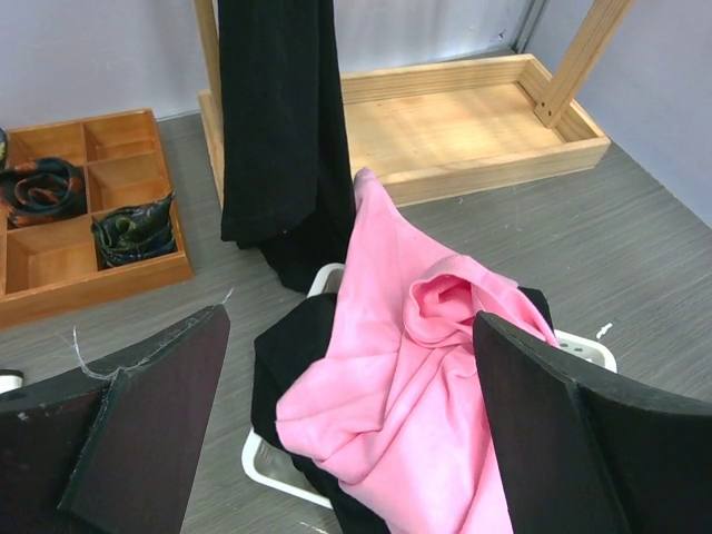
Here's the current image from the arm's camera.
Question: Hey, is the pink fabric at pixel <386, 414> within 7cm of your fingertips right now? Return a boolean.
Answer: False

